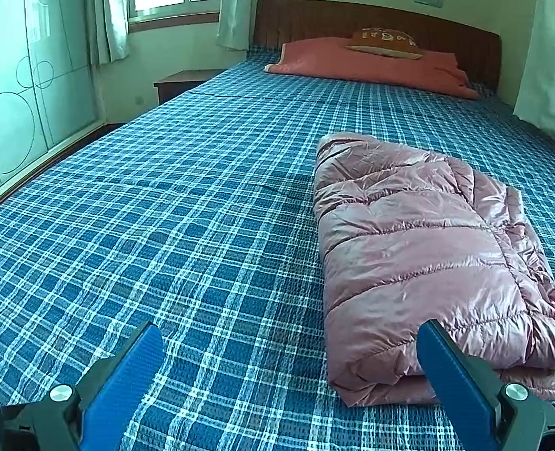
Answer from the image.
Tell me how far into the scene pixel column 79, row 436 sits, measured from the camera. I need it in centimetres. 5.5 cm.
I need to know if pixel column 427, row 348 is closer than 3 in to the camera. No.
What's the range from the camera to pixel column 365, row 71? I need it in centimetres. Pixel column 365, row 71 sits about 130.6 cm away.
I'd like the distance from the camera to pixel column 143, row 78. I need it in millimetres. 2048 mm from the camera.
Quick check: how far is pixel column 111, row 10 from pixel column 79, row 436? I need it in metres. Approximately 2.471 m.
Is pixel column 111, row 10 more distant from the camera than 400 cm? No.
